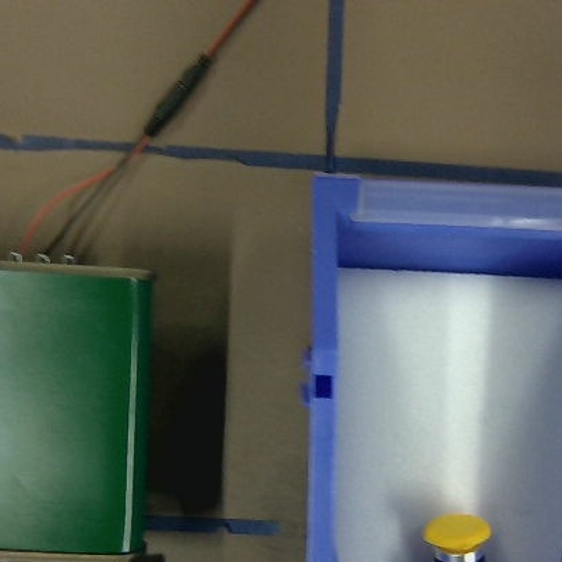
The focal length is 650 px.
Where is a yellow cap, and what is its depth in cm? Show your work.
Location: (456, 533)
Opposite edges: (424, 534), (490, 534)
Span in the image = 490 - 424 = 66 px
True span ≈ 3.8 cm
Distance = focal length * true span / span in the image = 650 * 3.8 / 66 = 37.4 cm
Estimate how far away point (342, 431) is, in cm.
39.9
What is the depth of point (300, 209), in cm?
41.7
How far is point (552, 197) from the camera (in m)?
0.377
